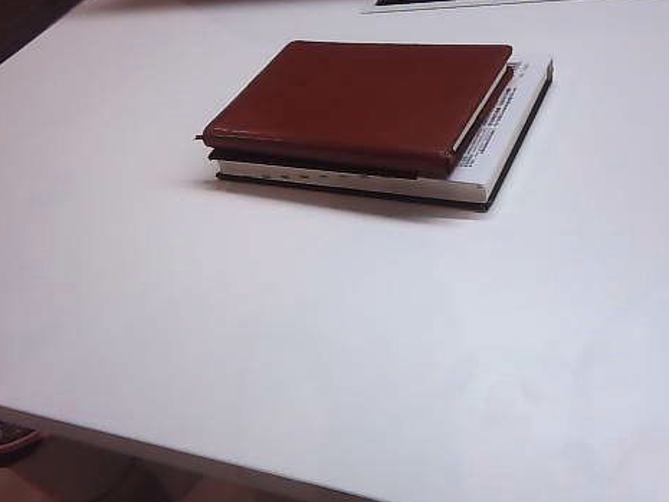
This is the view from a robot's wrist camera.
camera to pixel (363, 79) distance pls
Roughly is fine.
About 54 cm.
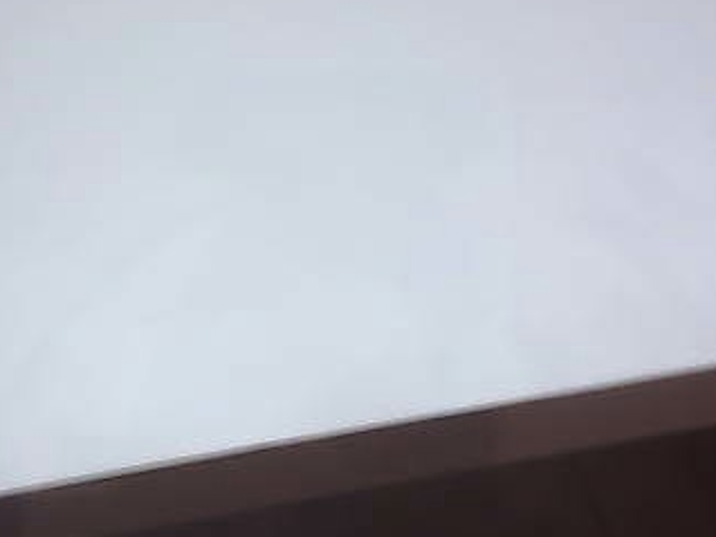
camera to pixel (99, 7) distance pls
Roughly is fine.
About 32 cm.
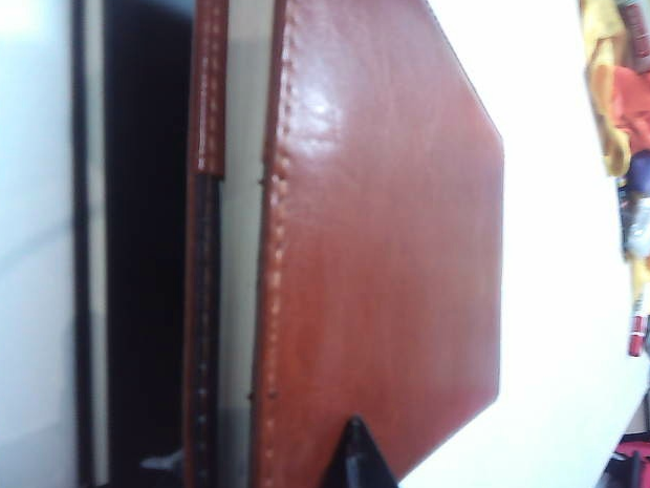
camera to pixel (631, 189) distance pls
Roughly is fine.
About 77 cm.
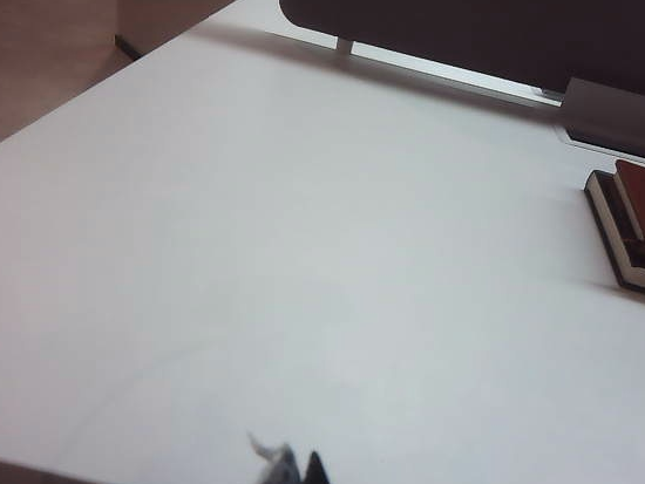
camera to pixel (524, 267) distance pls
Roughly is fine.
About 40 cm.
